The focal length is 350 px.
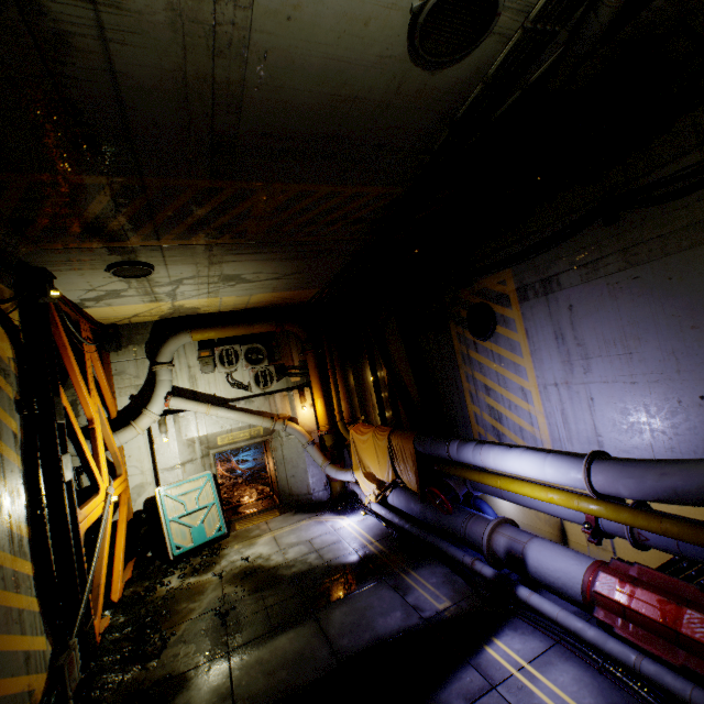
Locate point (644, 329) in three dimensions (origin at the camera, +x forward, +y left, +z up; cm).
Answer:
(493, -409, 32)

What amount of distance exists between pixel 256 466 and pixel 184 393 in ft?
30.6

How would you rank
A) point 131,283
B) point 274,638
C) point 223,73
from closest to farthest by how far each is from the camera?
1. point 223,73
2. point 274,638
3. point 131,283

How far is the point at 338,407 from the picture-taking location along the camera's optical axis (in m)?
12.2

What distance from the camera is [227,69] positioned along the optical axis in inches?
128

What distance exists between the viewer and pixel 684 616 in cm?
399

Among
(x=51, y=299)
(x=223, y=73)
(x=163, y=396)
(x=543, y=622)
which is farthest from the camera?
(x=163, y=396)

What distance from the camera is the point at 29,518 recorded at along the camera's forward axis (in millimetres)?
4848

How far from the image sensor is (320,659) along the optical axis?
5.39 metres

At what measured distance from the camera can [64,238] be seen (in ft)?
18.2

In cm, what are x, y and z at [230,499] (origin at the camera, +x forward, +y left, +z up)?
(1403, 485, -590)

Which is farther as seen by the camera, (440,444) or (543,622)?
(440,444)

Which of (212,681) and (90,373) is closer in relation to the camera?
(212,681)

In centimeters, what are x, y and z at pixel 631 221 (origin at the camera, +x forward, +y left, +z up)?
(486, -387, 180)

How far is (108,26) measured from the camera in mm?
2705

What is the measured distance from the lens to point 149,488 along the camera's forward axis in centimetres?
1088

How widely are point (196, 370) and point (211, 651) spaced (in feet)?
25.9

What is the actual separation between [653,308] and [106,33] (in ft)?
21.8

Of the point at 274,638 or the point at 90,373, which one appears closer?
the point at 274,638

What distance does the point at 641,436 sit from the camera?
16.9ft

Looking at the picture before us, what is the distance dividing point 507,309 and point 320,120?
4.87 meters

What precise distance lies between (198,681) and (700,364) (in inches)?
332

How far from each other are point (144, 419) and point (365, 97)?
10.3m
